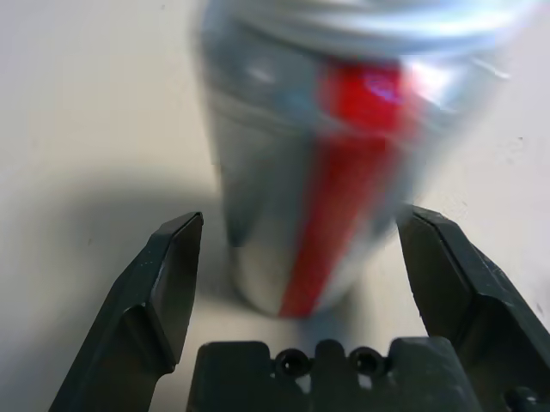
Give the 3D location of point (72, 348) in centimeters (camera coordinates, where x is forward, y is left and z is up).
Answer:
(11.9, 7.2, -5.0)

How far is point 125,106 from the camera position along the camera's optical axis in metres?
0.179

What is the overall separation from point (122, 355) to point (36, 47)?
21.0 cm

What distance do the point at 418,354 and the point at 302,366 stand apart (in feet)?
0.071

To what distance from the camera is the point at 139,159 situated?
16.2cm

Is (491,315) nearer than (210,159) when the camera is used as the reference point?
Yes

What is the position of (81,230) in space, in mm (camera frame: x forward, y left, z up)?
(140, 80, -9)

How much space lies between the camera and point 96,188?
15.1 centimetres

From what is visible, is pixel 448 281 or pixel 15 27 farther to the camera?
pixel 15 27

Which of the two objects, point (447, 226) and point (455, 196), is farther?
point (455, 196)

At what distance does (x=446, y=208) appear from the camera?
0.157 metres

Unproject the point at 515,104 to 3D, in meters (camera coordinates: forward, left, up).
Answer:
(0.208, -0.148, 0.064)

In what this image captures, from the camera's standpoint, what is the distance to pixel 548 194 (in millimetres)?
167

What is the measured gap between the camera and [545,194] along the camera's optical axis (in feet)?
0.548

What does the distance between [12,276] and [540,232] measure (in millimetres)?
222

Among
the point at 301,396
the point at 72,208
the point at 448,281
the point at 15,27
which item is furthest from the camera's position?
the point at 15,27

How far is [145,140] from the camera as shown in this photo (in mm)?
168

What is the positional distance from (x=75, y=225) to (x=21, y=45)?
13.7 cm

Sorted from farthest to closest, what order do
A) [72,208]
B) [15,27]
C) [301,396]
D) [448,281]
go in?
1. [15,27]
2. [72,208]
3. [448,281]
4. [301,396]

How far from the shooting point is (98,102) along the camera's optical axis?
0.180 metres

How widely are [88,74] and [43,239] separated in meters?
0.105

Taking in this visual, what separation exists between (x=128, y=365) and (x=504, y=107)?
236 millimetres

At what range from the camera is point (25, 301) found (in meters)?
0.124
